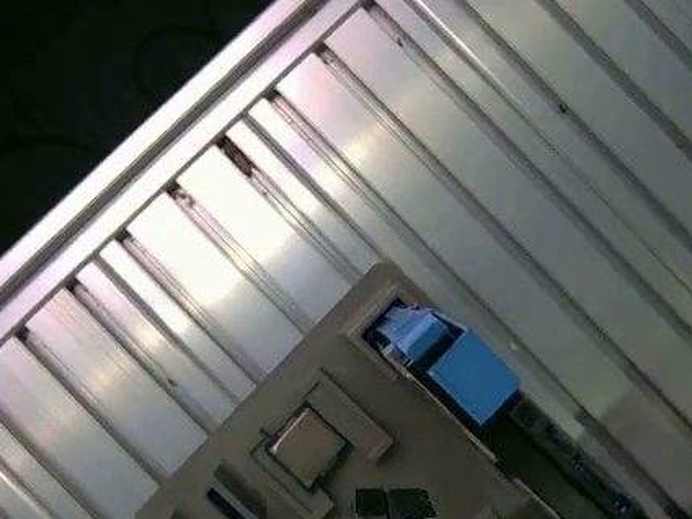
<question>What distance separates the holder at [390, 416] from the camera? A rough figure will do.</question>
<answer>About 14 inches from the camera.</answer>
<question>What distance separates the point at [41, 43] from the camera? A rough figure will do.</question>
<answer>About 47 inches from the camera.</answer>
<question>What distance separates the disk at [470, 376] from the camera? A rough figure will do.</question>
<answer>About 9 inches from the camera.</answer>
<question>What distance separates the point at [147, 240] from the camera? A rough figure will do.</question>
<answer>About 15 inches from the camera.</answer>
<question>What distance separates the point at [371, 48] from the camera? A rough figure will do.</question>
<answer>About 15 inches from the camera.</answer>
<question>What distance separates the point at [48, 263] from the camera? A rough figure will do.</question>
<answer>About 15 inches from the camera.</answer>
